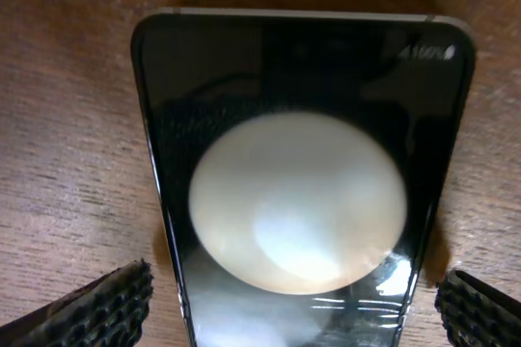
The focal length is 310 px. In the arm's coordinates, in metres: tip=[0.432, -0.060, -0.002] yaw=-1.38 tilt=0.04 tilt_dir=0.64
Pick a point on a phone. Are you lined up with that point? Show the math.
Phone: pixel (235, 66)
Spot straight below the gripper: (298, 284)
Gap right in the picture ≈ -0.014 m
Gap up in the picture ≈ 0.064 m
Picture right, in the arm's axes = (cos(yaw), sin(yaw)) = (cos(-1.38), sin(-1.38)) = (0.190, -0.982)
Picture up, in the arm's axes = (-sin(yaw), cos(yaw)) = (0.982, 0.190)
Move = gap right × picture right + gap up × picture up = -0.014 × (0.190, -0.982) + 0.064 × (0.982, 0.190) = (0.060, 0.026) m
Target = tip + move = (0.432, -0.060) + (0.060, 0.026) = (0.492, -0.034) m
Distance to move = √(0.060² + 0.026²) = 0.065 m
Lined up (within 0.02 m)? 0.065 ≥ 0.02, so no
